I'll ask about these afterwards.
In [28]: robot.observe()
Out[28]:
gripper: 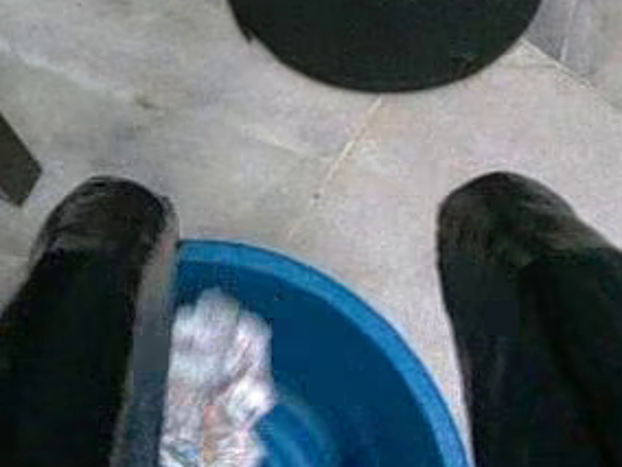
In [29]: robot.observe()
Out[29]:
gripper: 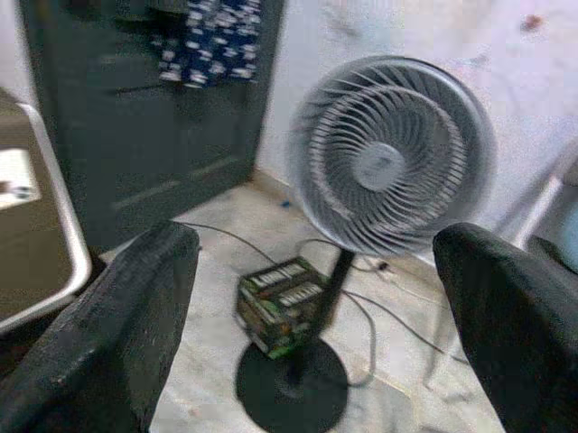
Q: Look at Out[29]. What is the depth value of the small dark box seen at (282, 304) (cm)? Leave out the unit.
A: 90.9
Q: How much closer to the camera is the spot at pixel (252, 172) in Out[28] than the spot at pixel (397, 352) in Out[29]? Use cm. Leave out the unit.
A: 31.5
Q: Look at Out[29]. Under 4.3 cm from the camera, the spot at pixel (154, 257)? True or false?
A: false
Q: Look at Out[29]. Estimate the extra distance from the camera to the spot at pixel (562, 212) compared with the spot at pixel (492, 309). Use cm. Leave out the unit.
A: 86.4
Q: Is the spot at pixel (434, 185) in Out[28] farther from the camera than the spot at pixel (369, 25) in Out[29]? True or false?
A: false
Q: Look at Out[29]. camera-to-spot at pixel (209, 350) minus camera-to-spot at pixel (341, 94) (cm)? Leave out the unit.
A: 47.1
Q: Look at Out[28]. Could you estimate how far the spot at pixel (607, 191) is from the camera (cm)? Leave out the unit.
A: 73.0
